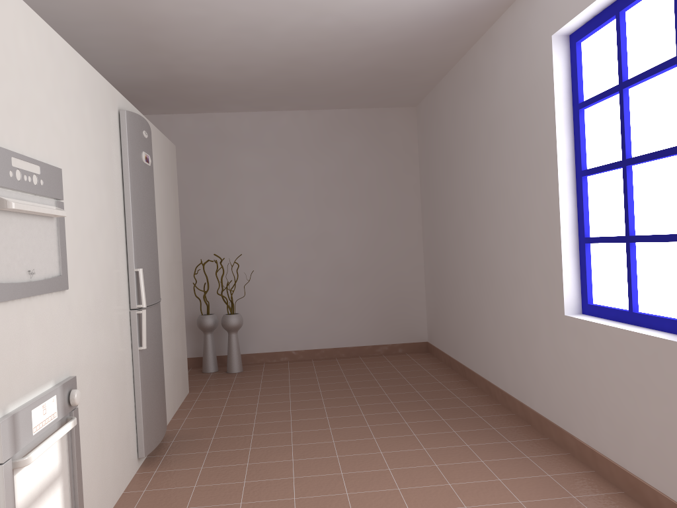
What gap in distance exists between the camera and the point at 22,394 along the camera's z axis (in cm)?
181

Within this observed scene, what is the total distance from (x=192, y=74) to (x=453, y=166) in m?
2.19

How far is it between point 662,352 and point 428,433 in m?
1.55

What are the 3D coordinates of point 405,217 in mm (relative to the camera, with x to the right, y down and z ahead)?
(684, -374, 5972)

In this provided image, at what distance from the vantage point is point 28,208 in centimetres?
179

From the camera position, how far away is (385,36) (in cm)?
389

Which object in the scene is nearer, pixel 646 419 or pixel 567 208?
pixel 646 419

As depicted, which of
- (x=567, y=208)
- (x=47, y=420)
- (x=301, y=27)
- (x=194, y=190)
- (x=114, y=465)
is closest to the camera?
(x=47, y=420)

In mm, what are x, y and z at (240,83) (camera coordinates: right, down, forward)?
(-802, -1399, 4819)

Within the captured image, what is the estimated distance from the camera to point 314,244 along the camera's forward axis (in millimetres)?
5889

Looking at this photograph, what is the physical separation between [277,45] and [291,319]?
2808mm

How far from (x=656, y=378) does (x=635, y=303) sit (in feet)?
1.33

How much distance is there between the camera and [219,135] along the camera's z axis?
19.0 feet

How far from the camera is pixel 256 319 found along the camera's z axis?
19.2 ft

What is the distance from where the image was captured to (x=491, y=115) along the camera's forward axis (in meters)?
3.89

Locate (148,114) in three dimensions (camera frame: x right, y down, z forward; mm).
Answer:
(-1854, -1358, 5720)

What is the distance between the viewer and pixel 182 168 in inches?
227

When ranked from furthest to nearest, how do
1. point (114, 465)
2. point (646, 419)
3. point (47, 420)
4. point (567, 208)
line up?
point (567, 208)
point (114, 465)
point (646, 419)
point (47, 420)

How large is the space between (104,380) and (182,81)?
111 inches

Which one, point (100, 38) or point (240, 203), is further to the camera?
point (240, 203)

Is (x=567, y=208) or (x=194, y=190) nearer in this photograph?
(x=567, y=208)

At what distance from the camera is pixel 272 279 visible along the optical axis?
5853mm

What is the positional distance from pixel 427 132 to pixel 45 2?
3.44 meters
